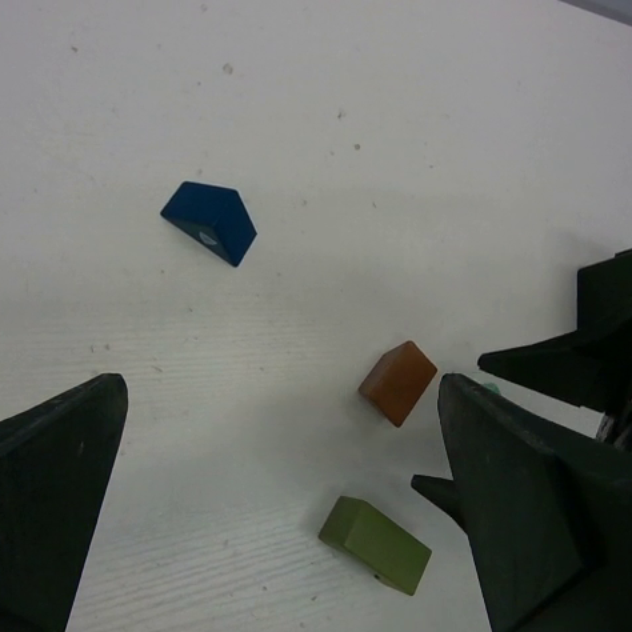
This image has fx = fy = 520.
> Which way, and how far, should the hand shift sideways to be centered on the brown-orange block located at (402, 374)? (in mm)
72mm right
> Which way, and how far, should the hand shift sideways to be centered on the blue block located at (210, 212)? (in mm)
47mm left
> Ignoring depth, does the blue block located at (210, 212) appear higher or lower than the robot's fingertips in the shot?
Higher
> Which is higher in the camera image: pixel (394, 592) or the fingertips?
The fingertips
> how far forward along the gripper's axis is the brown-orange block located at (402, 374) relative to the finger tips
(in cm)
About 12.3cm
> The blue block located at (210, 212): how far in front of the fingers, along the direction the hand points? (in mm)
About 172mm
